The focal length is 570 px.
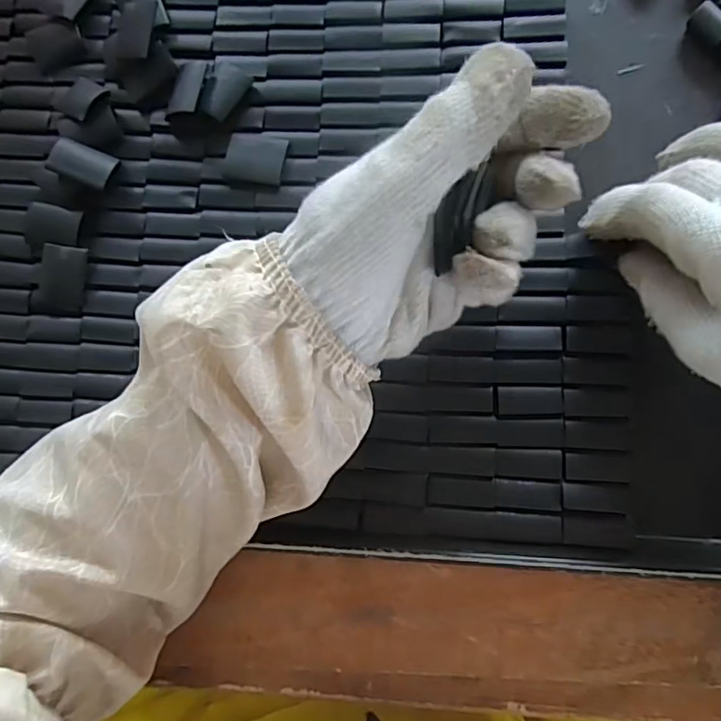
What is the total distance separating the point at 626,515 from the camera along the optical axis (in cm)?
26.9

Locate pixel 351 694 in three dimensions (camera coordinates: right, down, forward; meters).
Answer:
(-0.005, 0.175, 0.301)

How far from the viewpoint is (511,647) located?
0.282 metres

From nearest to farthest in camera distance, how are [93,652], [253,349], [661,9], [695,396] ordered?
[253,349] < [93,652] < [695,396] < [661,9]

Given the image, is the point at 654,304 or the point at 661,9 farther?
the point at 661,9

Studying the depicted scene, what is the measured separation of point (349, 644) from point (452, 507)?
0.296 feet

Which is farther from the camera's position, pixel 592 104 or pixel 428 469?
pixel 428 469

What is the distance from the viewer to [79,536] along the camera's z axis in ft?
0.745

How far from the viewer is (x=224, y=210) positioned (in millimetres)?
312

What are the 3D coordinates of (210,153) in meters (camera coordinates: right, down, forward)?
(-0.082, -0.113, 0.313)

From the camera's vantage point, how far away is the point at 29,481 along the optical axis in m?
0.239

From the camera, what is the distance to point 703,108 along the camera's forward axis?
29.8 cm

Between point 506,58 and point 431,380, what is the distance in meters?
0.147

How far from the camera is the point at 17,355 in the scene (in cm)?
31.3

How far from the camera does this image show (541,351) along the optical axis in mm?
280

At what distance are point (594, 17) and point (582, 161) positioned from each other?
86mm

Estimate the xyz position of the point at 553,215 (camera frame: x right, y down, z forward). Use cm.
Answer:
(9.8, -7.3, 28.9)

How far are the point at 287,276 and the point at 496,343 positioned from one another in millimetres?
123

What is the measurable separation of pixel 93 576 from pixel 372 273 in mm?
162

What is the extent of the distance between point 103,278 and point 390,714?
0.344 m

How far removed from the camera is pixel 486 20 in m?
0.305

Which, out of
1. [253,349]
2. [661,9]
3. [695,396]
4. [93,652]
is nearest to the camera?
[253,349]

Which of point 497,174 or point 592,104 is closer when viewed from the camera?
point 592,104
